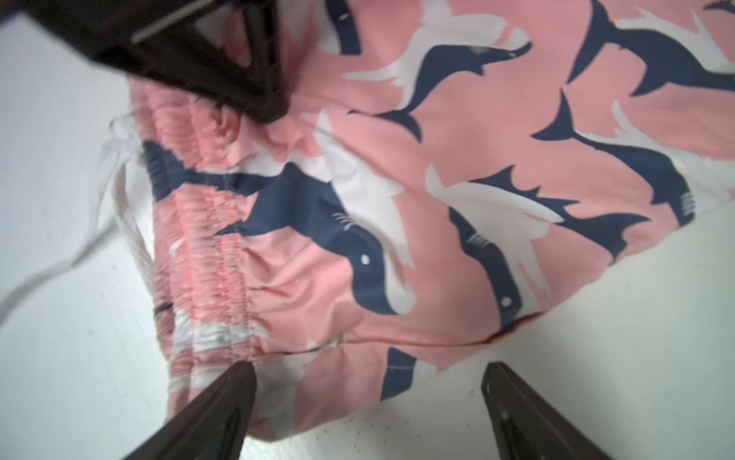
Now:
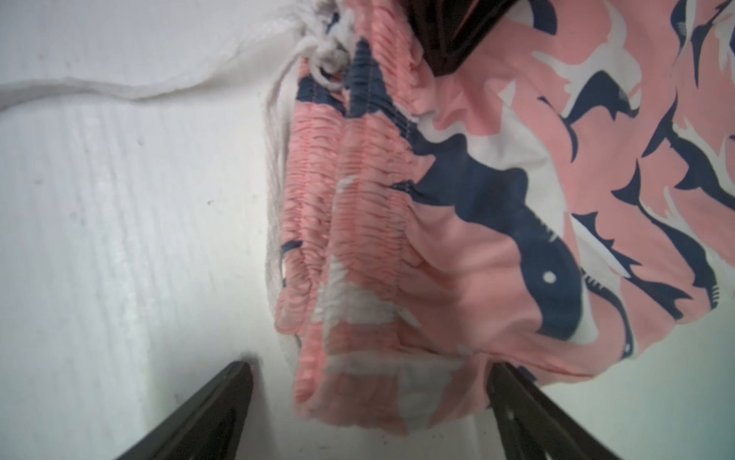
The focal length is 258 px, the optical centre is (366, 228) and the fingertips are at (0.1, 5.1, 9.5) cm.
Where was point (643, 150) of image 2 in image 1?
[568, 74]
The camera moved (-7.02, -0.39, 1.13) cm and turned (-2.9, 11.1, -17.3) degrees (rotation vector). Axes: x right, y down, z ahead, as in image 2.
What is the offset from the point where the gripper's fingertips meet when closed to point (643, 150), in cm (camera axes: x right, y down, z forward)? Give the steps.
Same point in image 1: (568, 74)
Lens distortion: small
Without the rotation = (568, 74) rotated by (2.9, -11.1, 17.3) degrees = (534, 131)
Parallax in x = 534 - 643 = -109 px
Pixels from centre = 534 - 366 = 168 px
Depth = (focal length * move right - pixels from centre * move ahead) / parallax = (258 * (-7.02) - 168 * 1.13) / (-109) = (-1811.16 - 189.84) / (-109) = -2001 / (-109) = 18.4 cm
Right of the camera ~ 19.8 cm
Down from the camera ~ -5.2 cm
Offset = (right, down, depth) - fingertips = (19.8, -5.2, 18.4) - (0.1, 5.1, 9.5) = (19.7, -10.3, 8.9) cm
Between the fingers? no
